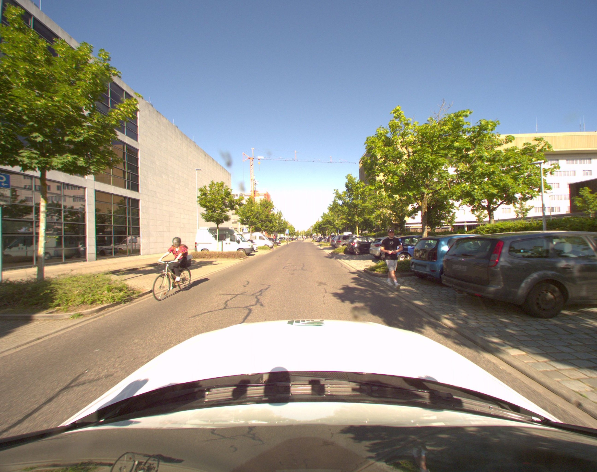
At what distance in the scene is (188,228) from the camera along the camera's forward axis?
30290mm

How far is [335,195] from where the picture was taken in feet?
68.0

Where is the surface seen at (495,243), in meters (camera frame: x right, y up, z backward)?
(3.58, -0.17, -4.15)

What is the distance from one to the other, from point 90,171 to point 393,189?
33.4ft

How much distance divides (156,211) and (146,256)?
18.1ft

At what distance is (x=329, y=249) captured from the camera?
85.5ft

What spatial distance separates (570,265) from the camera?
3.87m

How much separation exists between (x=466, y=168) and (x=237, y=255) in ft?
49.4

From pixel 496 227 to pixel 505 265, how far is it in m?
14.3

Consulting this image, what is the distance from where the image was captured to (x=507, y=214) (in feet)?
226

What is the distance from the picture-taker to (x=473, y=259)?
4.43 meters

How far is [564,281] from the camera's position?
12.7 ft

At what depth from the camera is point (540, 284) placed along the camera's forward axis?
3964 millimetres

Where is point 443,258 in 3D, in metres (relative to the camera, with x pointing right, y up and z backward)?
(3.35, -0.57, -5.31)

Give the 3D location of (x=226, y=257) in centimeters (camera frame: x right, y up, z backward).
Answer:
(-591, -177, -1739)

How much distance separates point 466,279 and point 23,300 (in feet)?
33.1

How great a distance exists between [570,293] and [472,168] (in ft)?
18.1

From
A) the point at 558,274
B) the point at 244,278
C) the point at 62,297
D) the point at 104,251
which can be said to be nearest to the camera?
the point at 558,274

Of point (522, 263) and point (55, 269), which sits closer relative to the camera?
point (522, 263)

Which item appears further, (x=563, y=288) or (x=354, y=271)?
(x=354, y=271)

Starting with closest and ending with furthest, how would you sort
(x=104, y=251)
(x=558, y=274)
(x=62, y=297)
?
(x=558, y=274) → (x=62, y=297) → (x=104, y=251)

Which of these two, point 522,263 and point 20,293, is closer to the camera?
point 522,263

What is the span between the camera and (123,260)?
16669 millimetres
